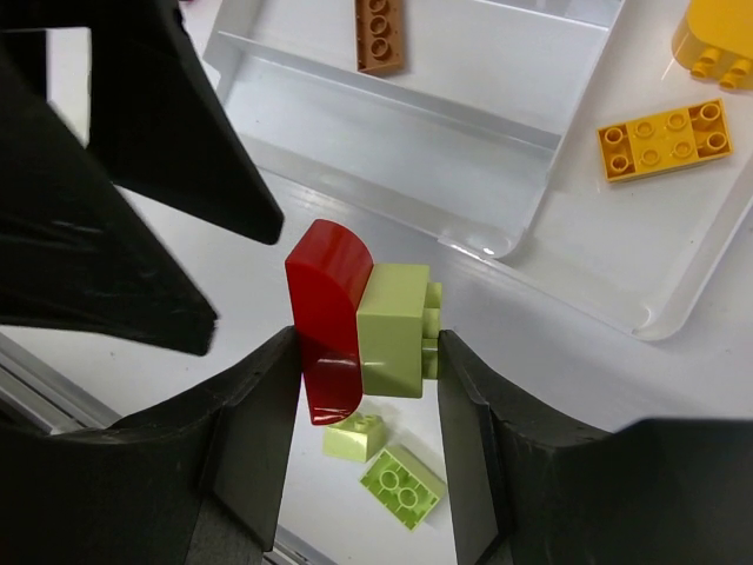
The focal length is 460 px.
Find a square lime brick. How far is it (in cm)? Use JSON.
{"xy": [398, 479], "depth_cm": 30.1}
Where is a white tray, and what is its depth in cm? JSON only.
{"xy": [451, 147], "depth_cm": 31.1}
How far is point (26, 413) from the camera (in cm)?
43.8
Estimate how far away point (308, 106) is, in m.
0.347
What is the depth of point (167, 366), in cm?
39.0
